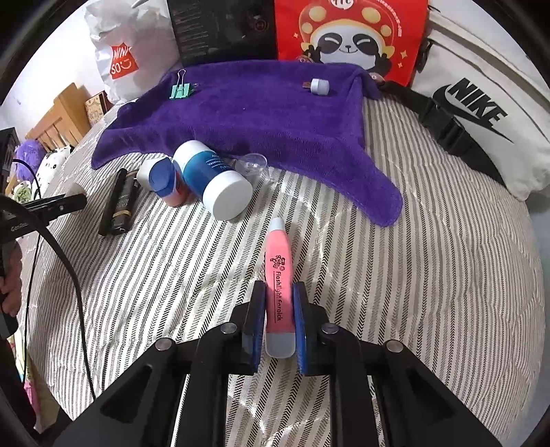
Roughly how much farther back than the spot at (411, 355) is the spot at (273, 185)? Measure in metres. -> 0.117 metres
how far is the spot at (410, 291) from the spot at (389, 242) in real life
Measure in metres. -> 0.040 metres
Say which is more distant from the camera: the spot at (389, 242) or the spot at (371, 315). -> The spot at (389, 242)
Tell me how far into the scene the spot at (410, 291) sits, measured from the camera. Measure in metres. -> 0.126 metres
